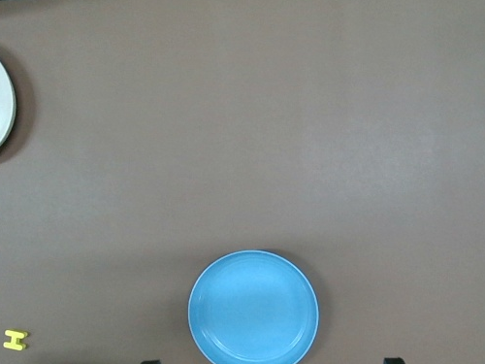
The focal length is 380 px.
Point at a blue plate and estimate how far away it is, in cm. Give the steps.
Position in the image: (252, 301)
Edge pixels: (189, 314), (318, 314)
Size in the image = 318 - 189 = 129 px
True size ≈ 19.7 cm
Depth = focal length × true size / size in the image = 380 × 19.7 / 129 = 58.0 cm
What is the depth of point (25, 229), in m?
0.599
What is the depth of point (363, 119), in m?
0.561
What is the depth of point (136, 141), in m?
0.580
